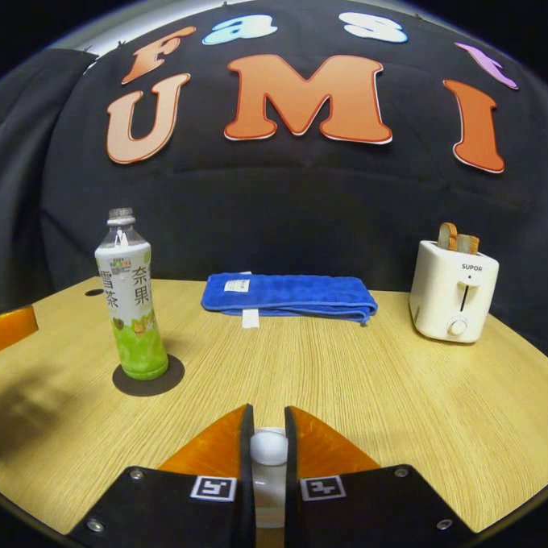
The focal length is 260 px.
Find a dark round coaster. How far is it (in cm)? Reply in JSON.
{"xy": [136, 388], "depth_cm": 25.3}
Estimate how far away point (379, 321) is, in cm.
46.3
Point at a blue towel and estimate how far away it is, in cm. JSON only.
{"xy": [325, 296], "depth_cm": 50.9}
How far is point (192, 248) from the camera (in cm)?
65.2
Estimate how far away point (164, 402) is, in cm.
23.8
